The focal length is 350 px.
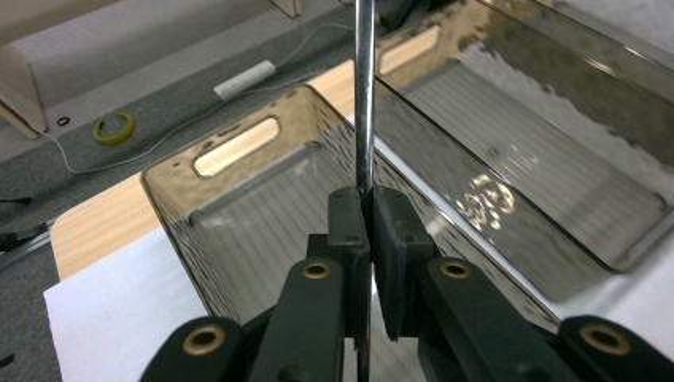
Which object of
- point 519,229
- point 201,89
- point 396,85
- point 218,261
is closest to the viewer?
point 519,229

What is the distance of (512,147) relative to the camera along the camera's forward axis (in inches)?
13.32

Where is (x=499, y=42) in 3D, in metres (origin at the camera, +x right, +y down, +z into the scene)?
(0.170, -0.156, 0.358)

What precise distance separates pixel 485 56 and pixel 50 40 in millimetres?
2244

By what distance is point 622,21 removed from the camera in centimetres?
41.2

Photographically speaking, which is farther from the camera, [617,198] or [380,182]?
[617,198]

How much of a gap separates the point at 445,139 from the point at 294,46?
149.9cm

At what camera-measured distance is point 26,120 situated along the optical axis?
1347mm

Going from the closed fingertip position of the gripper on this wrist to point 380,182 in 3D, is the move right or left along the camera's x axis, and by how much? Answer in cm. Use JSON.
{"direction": "right", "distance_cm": 2.5}

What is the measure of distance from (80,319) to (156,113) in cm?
132.7

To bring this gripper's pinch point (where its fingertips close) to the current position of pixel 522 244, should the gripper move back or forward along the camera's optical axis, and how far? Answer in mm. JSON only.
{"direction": "forward", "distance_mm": 137}

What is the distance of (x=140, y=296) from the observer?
0.942ft

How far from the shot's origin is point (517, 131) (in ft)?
1.142

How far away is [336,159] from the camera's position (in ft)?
1.111

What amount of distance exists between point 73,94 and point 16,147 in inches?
12.43

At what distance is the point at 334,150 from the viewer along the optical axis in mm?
331

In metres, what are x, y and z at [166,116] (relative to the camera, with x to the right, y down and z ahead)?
(-0.698, -0.304, 1.403)

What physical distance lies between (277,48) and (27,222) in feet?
3.861

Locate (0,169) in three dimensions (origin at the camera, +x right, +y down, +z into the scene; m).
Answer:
(-1.288, -0.084, 1.314)

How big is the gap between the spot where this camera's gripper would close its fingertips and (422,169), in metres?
0.214

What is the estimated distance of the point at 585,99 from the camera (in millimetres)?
310

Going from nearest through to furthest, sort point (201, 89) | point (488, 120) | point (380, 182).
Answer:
point (380, 182), point (488, 120), point (201, 89)

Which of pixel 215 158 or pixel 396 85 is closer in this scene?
pixel 215 158

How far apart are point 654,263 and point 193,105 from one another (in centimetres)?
149.1

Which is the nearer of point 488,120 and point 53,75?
point 488,120

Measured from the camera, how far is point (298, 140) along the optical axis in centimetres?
34.6

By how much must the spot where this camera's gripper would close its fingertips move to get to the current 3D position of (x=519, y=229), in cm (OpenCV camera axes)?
(12.0, 2.0, 13.1)
